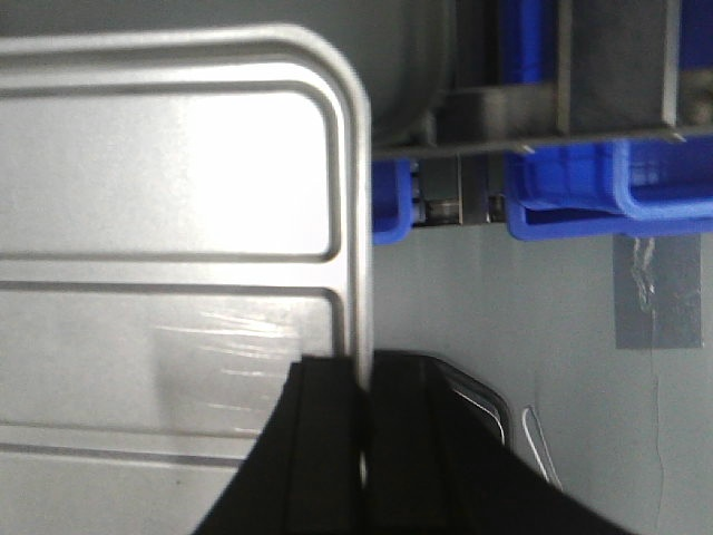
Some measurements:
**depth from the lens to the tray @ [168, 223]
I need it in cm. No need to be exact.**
~13 cm.

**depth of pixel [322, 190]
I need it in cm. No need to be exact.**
~13 cm.

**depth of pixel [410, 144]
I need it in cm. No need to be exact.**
~24 cm.

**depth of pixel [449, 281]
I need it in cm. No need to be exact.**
~100 cm.

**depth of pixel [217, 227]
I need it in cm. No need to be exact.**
~13 cm.

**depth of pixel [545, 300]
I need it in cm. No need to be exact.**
~93 cm.

